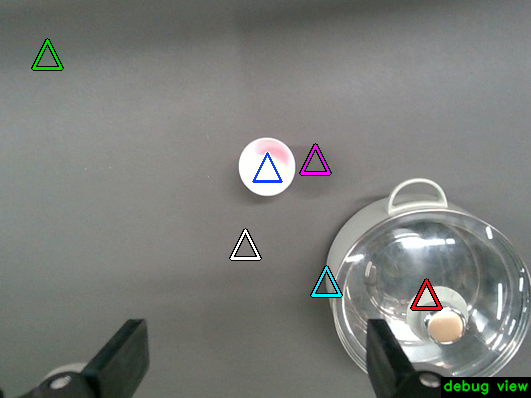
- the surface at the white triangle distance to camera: 60.7cm.
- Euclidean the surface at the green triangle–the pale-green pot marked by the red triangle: 66.0cm.
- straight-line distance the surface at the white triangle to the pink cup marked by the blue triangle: 14.3cm.
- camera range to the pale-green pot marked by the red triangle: 42.2cm.
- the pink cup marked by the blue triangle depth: 53.5cm.
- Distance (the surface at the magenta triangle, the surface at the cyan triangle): 18.7cm.
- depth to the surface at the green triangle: 60.2cm.
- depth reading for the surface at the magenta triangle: 57.7cm.
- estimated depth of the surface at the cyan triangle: 55.9cm.
